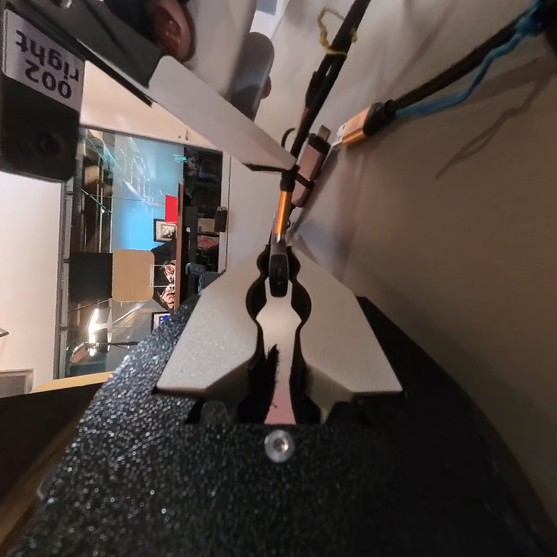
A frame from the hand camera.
[INFO] distance camera to the table near column 446, row 265: 9cm
[INFO] the hub near column 278, row 275 z-depth: 11cm
[INFO] the spot at pixel column 76, row 177 observed depth: 339cm
[INFO] the spot at pixel column 532, row 133 camera distance: 6cm
[INFO] estimated depth of the spot at pixel column 399, row 84: 11cm
[INFO] distance the table near column 446, row 265 to the hub near column 278, row 275: 6cm
